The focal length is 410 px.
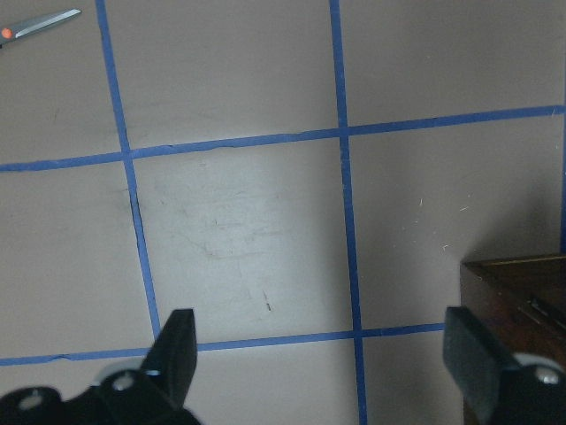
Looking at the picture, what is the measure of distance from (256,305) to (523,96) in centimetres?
37.3

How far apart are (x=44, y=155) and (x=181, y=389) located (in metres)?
0.418

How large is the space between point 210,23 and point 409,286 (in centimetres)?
35.9

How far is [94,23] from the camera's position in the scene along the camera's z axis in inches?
16.62

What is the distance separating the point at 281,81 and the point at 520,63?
0.839ft

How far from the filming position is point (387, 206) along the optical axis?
0.455 meters

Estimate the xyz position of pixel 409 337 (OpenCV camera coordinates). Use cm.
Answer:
(14.2, 14.6, 47.4)

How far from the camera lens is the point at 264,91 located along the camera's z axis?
433mm

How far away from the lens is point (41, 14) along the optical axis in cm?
42.0

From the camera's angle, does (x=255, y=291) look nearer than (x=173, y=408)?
No

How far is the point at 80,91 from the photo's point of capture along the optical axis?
433 millimetres

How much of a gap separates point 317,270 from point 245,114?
0.189m

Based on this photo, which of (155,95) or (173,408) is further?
(155,95)

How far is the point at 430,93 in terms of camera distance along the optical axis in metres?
0.441

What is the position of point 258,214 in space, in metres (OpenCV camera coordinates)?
(-0.031, 0.003, 0.456)

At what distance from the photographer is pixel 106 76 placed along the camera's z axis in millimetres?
431

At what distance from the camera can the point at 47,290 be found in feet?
1.546

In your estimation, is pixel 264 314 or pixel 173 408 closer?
pixel 173 408

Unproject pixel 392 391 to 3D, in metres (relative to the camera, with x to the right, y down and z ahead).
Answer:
(0.124, 0.213, 0.483)

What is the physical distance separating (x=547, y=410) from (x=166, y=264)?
421mm

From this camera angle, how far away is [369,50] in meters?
0.436
